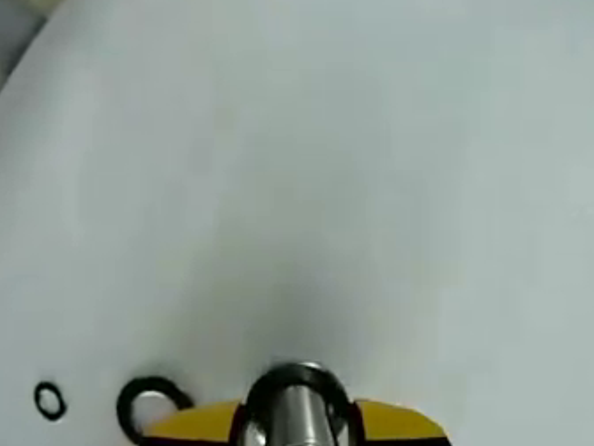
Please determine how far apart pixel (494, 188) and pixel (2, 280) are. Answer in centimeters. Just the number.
22.8
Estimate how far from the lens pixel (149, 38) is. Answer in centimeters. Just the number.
15.7
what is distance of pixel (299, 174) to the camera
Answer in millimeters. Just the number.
146
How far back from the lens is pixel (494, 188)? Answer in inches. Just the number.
5.8
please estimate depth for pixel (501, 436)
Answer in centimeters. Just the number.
12.9
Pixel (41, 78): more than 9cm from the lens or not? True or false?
True
